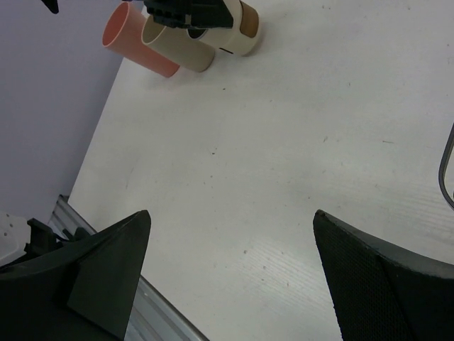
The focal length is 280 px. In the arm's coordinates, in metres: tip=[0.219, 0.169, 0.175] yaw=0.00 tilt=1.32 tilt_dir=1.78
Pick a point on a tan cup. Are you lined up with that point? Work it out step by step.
Tan cup: at (177, 48)
Spot straight below the gripper: (341, 241)
Offset right in the picture ≈ -0.182 m
Offset up in the picture ≈ 0.300 m
Picture right, in the arm's axes = (cos(yaw), sin(yaw)) = (cos(0.00), sin(0.00)) = (1.000, 0.000)
Picture up, in the arm's axes = (-sin(yaw), cos(yaw)) = (0.000, 1.000)
Move = offset right * picture right + offset up * picture up = -0.182 * (1.000, 0.000) + 0.300 * (0.000, 1.000) = (-0.182, 0.300) m
New position = tip + move = (0.219, 0.169) + (-0.182, 0.300) = (0.037, 0.469) m
Distance to move = sqrt((-0.182)^2 + 0.300^2) = 0.351 m
Lined up (within 0.02 m)? 0.351 >= 0.02, so no
